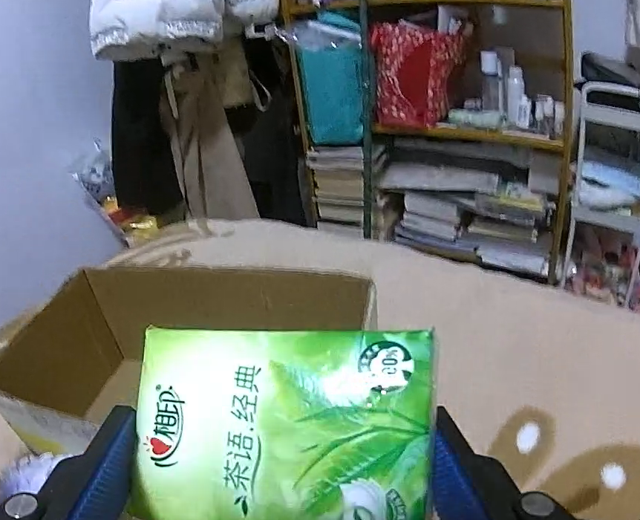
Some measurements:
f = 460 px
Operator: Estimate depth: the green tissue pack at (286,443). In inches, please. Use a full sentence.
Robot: The z-distance from the camera to the green tissue pack at (286,443) is 3.6 inches.
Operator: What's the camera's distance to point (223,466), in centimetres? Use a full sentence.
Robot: From the lens, point (223,466) is about 9.1 centimetres away.
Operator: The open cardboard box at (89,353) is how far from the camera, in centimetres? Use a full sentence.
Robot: From where the picture was taken, the open cardboard box at (89,353) is about 35.6 centimetres away.
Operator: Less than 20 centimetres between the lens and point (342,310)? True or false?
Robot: False
